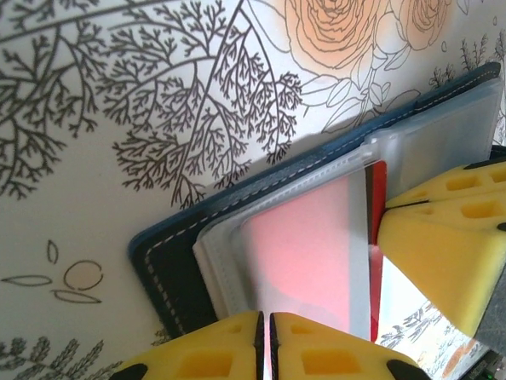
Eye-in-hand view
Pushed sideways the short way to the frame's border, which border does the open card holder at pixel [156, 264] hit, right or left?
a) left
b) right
a
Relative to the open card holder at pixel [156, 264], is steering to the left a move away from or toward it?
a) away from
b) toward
b
